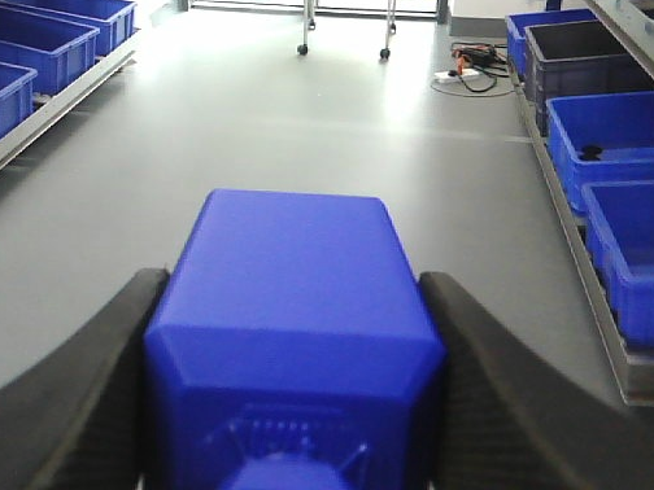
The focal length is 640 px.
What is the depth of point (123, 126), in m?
2.635
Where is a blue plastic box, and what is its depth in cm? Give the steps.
Pixel: (295, 350)
Endpoints: (144, 340), (439, 340)
Apparent size = 439 - 144 = 295 px
Physical size ~ 4.3 cm
Depth = focal length * physical size / apparent size = 640 * 4.3 / 295 = 9.3 cm
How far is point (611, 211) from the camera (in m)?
1.460
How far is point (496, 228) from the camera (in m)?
1.957
